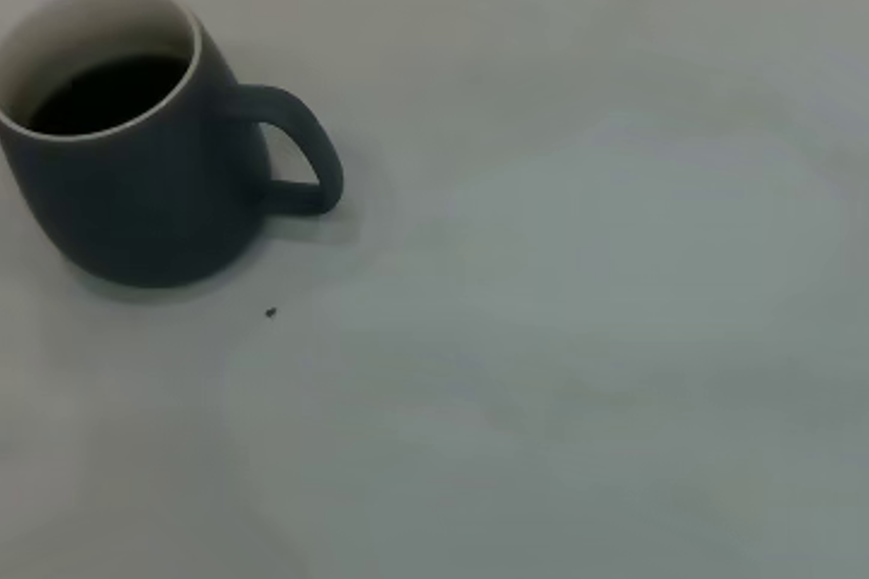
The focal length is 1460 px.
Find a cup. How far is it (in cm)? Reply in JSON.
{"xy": [126, 121], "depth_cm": 58.3}
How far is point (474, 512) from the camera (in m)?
0.548
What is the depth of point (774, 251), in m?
0.602
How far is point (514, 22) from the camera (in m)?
0.672
